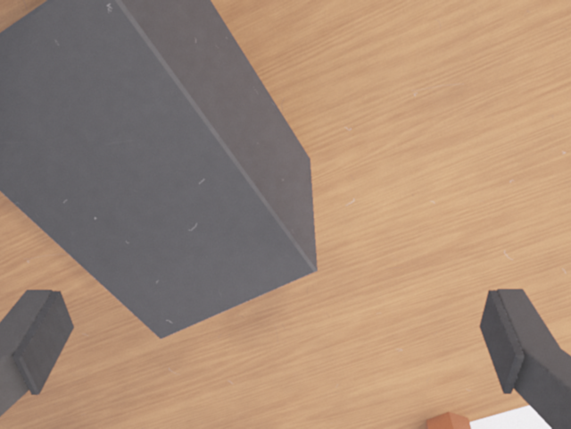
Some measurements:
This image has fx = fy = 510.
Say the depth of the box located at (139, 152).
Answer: 0.127 meters
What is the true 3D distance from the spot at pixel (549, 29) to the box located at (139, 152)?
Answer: 0.145 meters
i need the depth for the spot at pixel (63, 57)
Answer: 0.114 meters
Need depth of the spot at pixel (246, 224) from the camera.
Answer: 0.139 meters
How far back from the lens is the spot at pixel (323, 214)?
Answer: 0.221 meters
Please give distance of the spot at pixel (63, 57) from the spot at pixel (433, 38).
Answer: 0.121 meters
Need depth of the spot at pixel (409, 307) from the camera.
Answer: 0.253 meters
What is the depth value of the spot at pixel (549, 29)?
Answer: 0.175 meters
